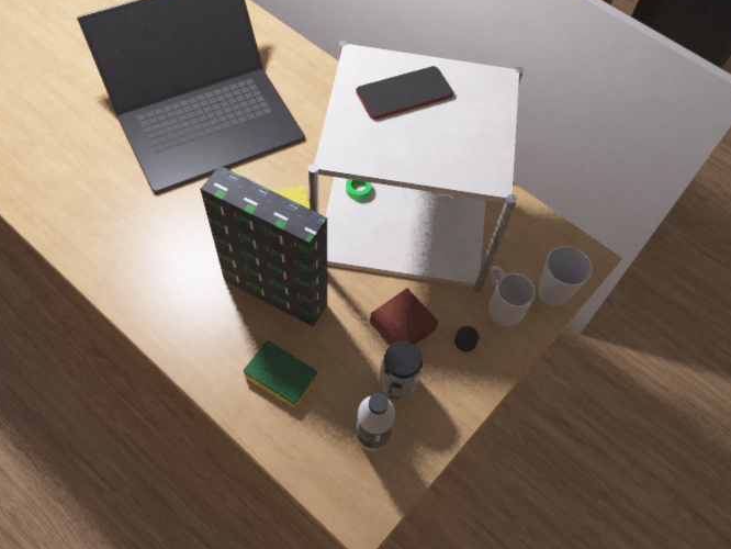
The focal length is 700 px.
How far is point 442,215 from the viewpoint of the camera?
1.400 m

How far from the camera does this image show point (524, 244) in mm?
1392

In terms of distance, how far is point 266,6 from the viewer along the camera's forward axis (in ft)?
6.764

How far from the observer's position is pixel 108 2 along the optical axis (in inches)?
66.35

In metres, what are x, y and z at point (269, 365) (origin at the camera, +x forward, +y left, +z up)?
(1.207, 0.166, -0.156)

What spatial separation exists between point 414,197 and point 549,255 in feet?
1.014

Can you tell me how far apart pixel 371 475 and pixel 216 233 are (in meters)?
0.477

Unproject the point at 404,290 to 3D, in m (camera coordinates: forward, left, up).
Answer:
(1.281, -0.072, -0.029)

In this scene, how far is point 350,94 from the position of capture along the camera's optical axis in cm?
118.2

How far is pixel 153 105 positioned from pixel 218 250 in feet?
1.568

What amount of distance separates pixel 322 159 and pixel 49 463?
1.193 meters

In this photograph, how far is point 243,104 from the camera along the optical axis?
1.525 metres

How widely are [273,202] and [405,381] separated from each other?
359 millimetres

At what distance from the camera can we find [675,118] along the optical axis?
1.340m

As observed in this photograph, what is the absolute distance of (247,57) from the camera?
155.8 cm

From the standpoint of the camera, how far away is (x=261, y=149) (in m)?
1.466

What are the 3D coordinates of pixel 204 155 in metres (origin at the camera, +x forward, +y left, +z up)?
(1.451, 0.332, 0.246)

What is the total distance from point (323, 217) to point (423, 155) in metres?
0.200
